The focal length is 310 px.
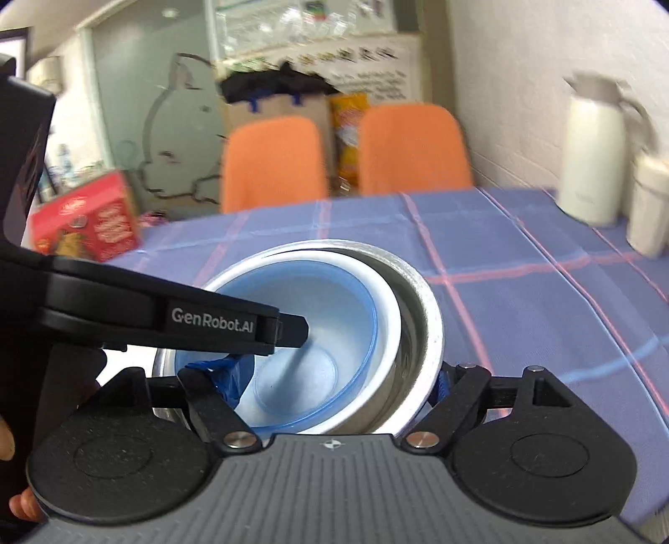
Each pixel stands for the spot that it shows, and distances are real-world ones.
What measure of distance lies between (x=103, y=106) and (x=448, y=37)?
6.129 feet

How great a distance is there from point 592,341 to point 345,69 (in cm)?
138.0

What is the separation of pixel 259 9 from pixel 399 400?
157.5 centimetres

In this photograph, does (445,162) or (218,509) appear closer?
(218,509)

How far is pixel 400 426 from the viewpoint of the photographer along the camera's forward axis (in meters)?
0.09

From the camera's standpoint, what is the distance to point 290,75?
1095mm

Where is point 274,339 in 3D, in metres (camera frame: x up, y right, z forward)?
(-0.025, -0.023, 0.115)

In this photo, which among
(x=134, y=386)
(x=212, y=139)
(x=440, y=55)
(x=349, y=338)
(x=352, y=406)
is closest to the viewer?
(x=134, y=386)

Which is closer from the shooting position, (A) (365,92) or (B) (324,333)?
(B) (324,333)

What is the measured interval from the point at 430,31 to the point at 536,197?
107.0cm

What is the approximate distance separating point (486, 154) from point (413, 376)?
3.899ft

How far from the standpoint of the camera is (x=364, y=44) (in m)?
1.10

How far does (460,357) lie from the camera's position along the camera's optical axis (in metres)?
0.24

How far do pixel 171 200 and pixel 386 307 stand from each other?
179.0 cm

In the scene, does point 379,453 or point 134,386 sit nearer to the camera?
point 379,453

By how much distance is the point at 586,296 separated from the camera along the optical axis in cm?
26.3

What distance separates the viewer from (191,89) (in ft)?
4.10

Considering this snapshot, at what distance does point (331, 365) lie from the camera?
14.8 cm

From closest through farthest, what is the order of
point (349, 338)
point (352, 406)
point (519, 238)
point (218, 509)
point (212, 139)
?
point (218, 509) < point (352, 406) < point (349, 338) < point (519, 238) < point (212, 139)

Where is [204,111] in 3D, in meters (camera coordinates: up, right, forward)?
(0.809, -0.649, 1.317)

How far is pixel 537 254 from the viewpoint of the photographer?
1.131ft

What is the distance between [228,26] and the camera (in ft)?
3.44

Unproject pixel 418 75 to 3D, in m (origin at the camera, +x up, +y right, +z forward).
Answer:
(0.890, 0.380, 1.171)
